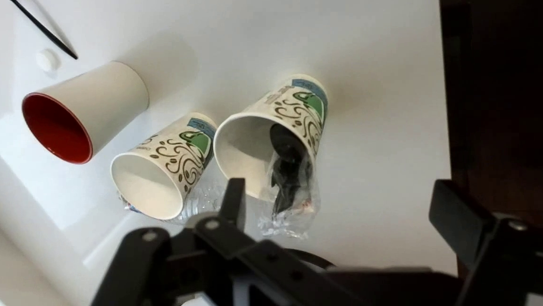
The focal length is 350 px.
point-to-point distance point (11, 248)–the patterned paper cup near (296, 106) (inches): 36.4
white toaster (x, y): Not in frame.
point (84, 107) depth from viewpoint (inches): 13.8
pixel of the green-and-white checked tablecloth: Not found.
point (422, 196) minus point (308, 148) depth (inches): 4.6
